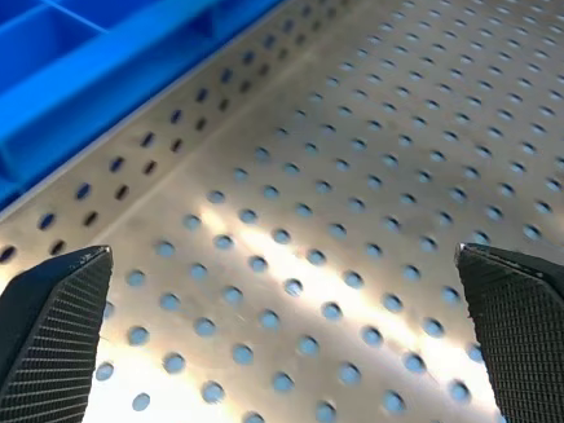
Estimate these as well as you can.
Measured from the camera, the point at <259, 237> is 21.3 cm away.
Measured from the camera, the point at <151, 356> is 17.6 cm away.
Measured from the camera, the point at <357, 229> is 22.4 cm away.
Measured from the camera, the point at <560, 343> is 7.6 cm away.
Measured from the camera, the point at <75, 298> is 7.9 cm away.
Measured from the camera, the point at <21, 212> is 15.4 cm away.
The point at <424, 393> is at a depth of 18.4 cm.
